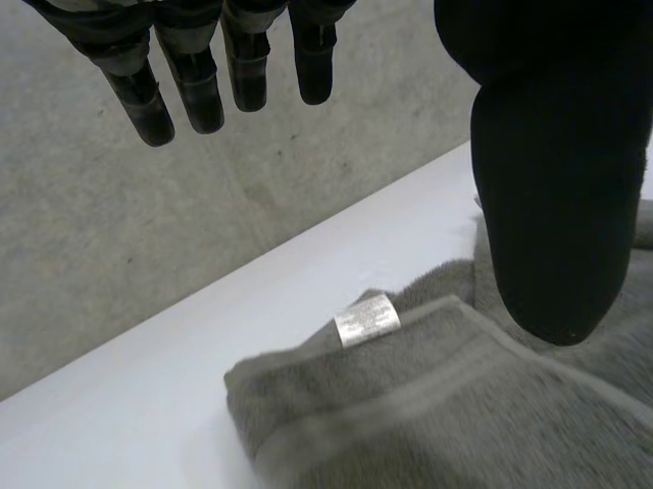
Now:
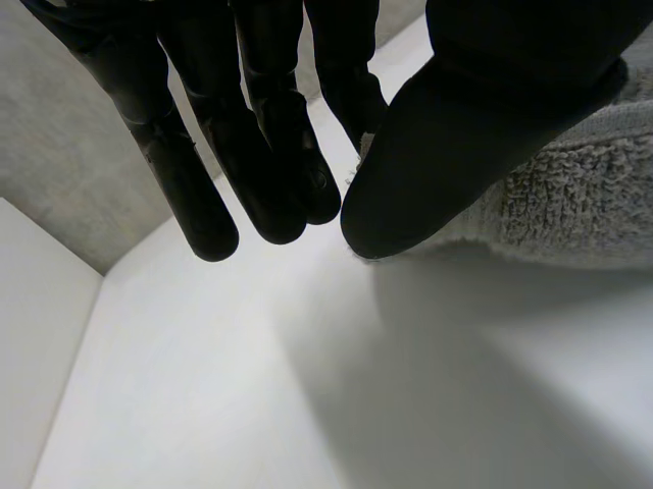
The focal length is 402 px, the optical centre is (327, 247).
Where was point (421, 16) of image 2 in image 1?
[351, 206]
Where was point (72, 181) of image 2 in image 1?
out of view
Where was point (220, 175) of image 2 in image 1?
[117, 336]
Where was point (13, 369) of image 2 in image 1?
out of view
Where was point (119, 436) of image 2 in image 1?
out of view
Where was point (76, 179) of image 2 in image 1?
out of view
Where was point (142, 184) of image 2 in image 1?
[17, 338]
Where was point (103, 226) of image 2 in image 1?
out of view
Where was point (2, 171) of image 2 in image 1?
out of view
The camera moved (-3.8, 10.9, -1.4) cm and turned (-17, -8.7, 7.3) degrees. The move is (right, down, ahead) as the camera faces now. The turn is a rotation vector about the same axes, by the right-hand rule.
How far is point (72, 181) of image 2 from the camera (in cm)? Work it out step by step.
Match in image 1: out of view, so can't triangulate
Depth ≈ 65.6 cm
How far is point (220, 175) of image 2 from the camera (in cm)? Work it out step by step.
Match in image 1: (117, 336)
Lens distortion: small
Corrected for the turn = (117, 336) rotated by (17, 8.7, -7.3) degrees = (199, 234)
Parallax in y = 234 - 175 = 59 px
Pixels from centre = 234 - 247 = -13 px
Depth = (focal length * move down - pixels from centre * move ahead) / parallax = (402 * 10.9 - (-13) * (-1.4)) / 59 = (4381.8 - 18.2) / 59 = 4363.6 / 59 = 74.0 cm
